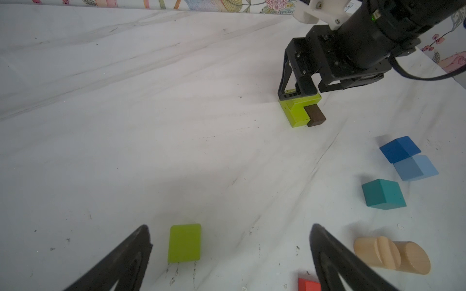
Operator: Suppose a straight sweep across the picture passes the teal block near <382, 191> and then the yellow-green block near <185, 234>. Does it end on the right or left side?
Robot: Left.
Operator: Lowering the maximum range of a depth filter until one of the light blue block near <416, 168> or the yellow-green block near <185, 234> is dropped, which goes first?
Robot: The light blue block.
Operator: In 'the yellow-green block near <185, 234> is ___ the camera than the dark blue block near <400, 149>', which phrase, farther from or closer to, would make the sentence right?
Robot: Closer to.
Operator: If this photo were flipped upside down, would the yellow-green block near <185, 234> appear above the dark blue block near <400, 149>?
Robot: Yes.
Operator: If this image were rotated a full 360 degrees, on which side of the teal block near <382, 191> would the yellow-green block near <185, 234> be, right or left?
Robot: Left.
